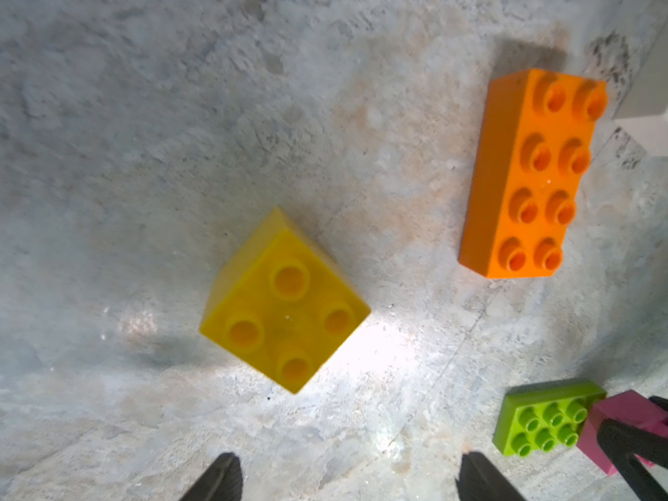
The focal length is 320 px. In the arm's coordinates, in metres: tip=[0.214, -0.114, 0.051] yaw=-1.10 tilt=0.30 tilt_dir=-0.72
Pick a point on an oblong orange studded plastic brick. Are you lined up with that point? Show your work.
Oblong orange studded plastic brick: pixel (544, 111)
Spot straight below the gripper: (323, 376)
Error right in the picture ≈ 0.068 m
Error up in the picture ≈ 0.093 m
Picture right, in the arm's axes = (cos(yaw), sin(yaw)) = (cos(-1.10), sin(-1.10)) = (0.454, -0.891)
Picture up, in the arm's axes = (-sin(yaw), cos(yaw)) = (0.891, 0.454)
Move = error right × picture right + error up × picture up = 0.068 × (0.454, -0.891) + 0.093 × (0.891, 0.454) = (0.114, -0.018) m
Goal = tip + move = (0.214, -0.114) + (0.114, -0.018) = (0.328, -0.132) m
Distance to move = √(0.114² + (-0.018)²) = 0.115 m
Lined up (within 0.02 m)? 0.115 ≥ 0.02, so no
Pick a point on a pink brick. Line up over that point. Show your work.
Pink brick: pixel (626, 406)
Spot straight below the gripper: (323, 376)
Error right in the picture ≈ 0.167 m
Error up in the picture ≈ -0.041 m
Picture right, in the arm's axes = (cos(yaw), sin(yaw)) = (cos(-1.10), sin(-1.10)) = (0.454, -0.891)
Picture up, in the arm's axes = (-sin(yaw), cos(yaw)) = (0.891, 0.454)
Move = error right × picture right + error up × picture up = 0.167 × (0.454, -0.891) + (-0.041) × (0.891, 0.454) = (0.039, -0.167) m
Goal = tip + move = (0.214, -0.114) + (0.039, -0.167) = (0.253, -0.281) m
Distance to move = √(0.039² + (-0.167)²) = 0.171 m
Lined up before moving (within 0.02 m)? 0.171 ≥ 0.02, so no
